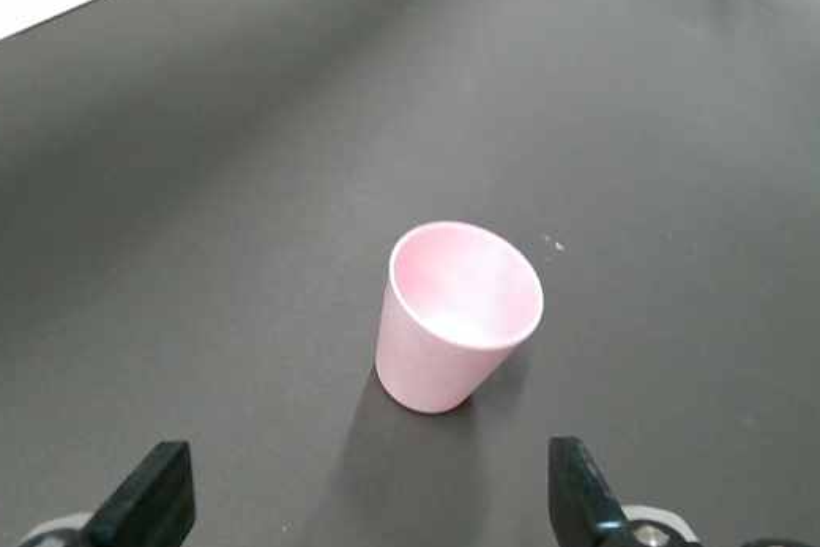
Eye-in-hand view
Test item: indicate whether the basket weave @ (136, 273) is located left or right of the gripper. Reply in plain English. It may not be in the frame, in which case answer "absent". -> absent
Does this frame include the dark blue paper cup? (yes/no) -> no
To get the tool pointing straight at the cup @ (458, 317), which way do I go and by how much? Reply in plain English. It may not be in the frame, in which case answer "absent". -> 3.5 cm to the right and 1.1 cm up to line up with the cup @ (458, 317).
